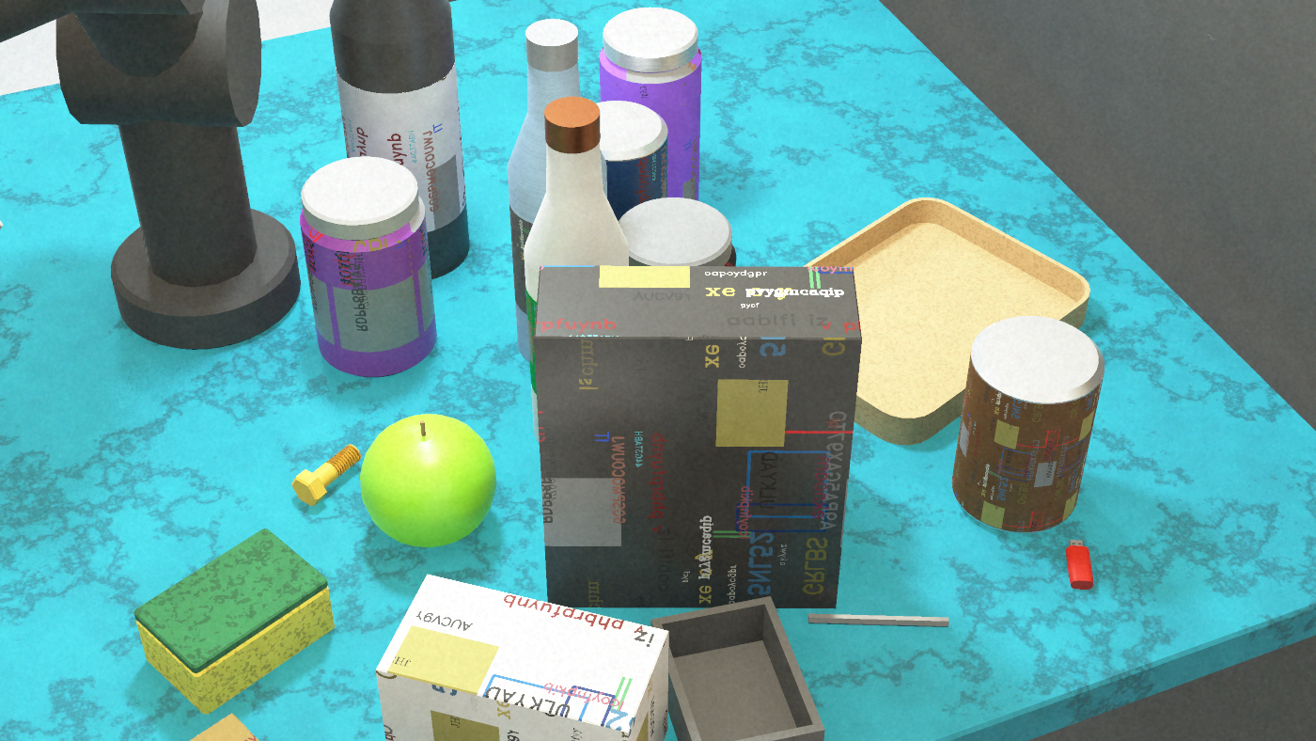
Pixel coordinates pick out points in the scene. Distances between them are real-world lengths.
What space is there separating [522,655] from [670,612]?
0.484 ft

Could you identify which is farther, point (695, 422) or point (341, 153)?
point (341, 153)

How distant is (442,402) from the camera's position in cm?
117.9

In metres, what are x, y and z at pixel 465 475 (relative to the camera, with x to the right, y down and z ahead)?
(-0.107, 0.058, 1.046)

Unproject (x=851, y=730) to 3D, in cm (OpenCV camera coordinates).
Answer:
(10.1, 18.9, 98.6)

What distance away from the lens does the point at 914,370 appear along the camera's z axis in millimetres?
1199

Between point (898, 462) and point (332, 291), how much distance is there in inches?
14.19

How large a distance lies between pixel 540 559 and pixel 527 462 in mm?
82

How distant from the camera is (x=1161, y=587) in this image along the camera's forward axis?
1.063 metres

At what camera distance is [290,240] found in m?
1.250

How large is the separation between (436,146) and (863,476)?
1.139ft

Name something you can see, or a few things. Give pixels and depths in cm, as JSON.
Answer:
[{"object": "plug", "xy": [1079, 565], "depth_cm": 106.5}, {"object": "can", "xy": [1026, 423], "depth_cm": 103.3}]

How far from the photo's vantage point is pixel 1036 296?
1255 mm

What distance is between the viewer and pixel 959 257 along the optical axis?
1.288m

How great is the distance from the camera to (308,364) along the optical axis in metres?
1.206

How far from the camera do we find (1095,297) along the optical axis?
126.0 cm

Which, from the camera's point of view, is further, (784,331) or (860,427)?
(860,427)

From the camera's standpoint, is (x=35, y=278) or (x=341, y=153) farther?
(x=341, y=153)
